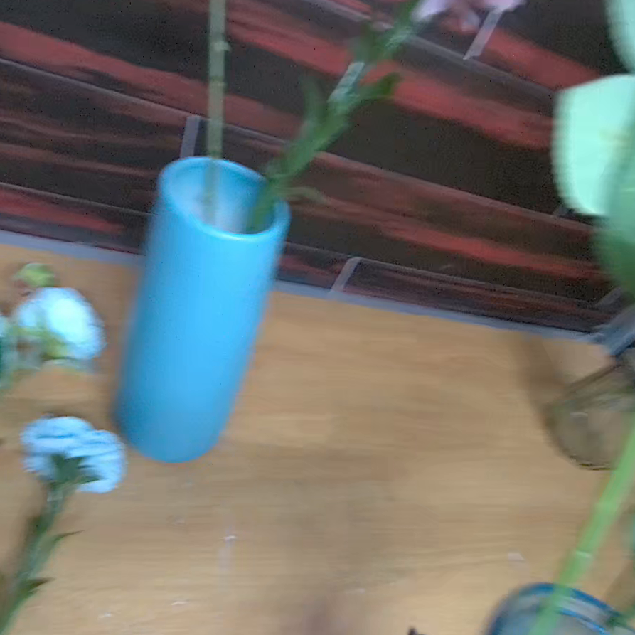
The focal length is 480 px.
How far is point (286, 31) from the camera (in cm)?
38.4
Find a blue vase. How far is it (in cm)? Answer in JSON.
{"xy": [207, 263], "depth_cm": 26.4}
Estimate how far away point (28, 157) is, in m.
0.431
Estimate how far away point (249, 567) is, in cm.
37.5
